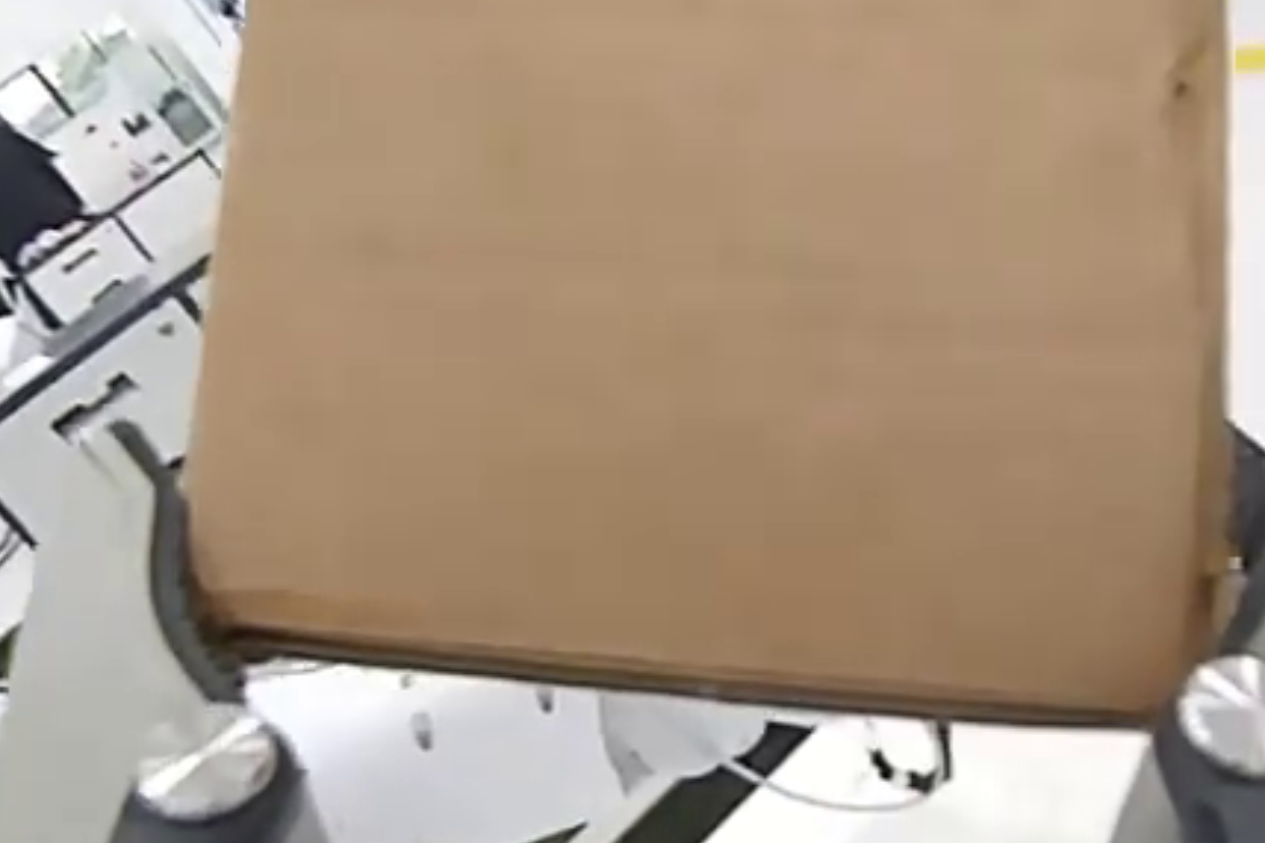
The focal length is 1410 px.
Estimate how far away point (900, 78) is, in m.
0.102
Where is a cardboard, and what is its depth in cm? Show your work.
Position in the image: (726, 272)
Edges: (228, 179), (1225, 202)
Apparent size = √((1225 - 228)² + (202 - 179)²) = 997 px
Real size ≈ 7.4 cm
Distance = focal length × real size / apparent size = 1410 × 7.4 / 997 = 10.5 cm
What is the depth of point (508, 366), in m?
0.101
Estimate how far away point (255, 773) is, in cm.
8.6
